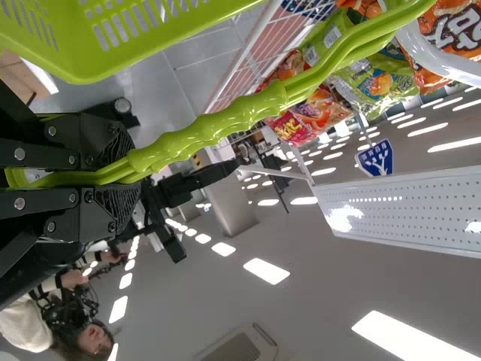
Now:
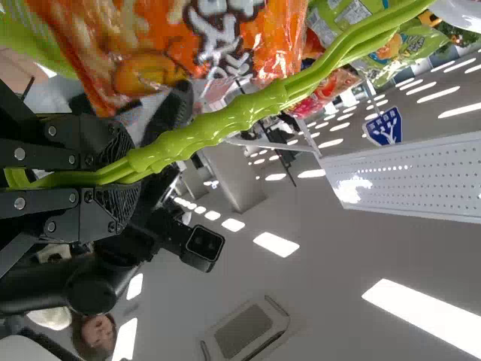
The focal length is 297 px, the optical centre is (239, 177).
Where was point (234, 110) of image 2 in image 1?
moved
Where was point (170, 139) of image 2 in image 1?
moved
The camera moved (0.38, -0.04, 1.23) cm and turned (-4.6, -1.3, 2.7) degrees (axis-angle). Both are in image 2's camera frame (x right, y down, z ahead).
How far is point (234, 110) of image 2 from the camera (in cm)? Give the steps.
Same point in image 1: it moved, so can't triangulate
Depth ≈ 14.8 cm
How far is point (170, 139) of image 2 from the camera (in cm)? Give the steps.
Same point in image 1: it moved, so can't triangulate
Depth ≈ 15.2 cm
